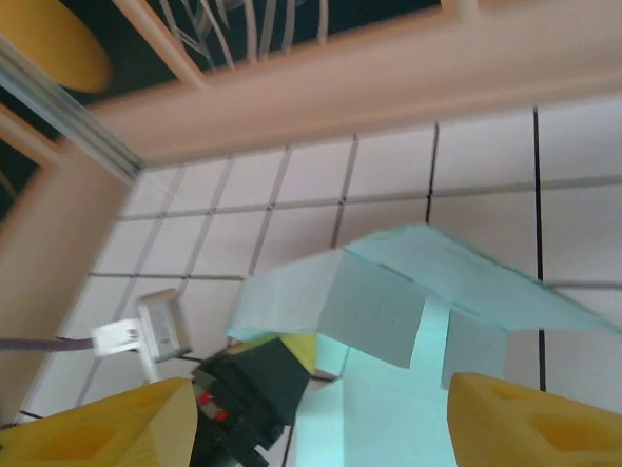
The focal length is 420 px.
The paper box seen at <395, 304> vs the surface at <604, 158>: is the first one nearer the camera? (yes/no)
yes
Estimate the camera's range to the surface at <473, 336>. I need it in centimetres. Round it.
20 cm
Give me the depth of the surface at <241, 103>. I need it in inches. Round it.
23 in
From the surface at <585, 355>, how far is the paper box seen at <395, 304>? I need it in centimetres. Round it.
21 cm
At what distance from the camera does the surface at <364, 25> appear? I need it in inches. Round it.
17 in
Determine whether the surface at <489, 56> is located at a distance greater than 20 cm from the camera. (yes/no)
yes
